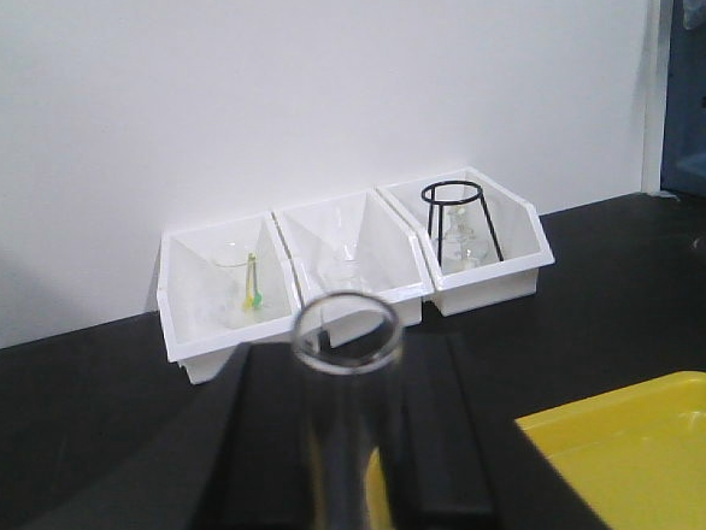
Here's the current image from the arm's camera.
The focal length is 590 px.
What distance separates pixel (353, 147) from the camera, in mm? It's about 843 millimetres away.
What's the distance from my viewpoint to pixel (142, 341), in mm? 792 millimetres from the camera.
I'd like the distance from the camera to pixel (617, 187). Use mm. Looks like 993 millimetres.
Determine whether pixel (121, 23) is located at a distance greater than 1200 millimetres from the camera. (yes/no) no
Is pixel (566, 65) nearer than 600 millimetres to the camera or not? (yes/no) no
depth of pixel (358, 23)
Use mm. About 772 millimetres.
What's the camera depth reading for pixel (196, 236), in mm? The camera is 826 millimetres from pixel (196, 236).
Say how far pixel (358, 23) is from pixel (196, 236). Use mm. The distance is about 363 millimetres.
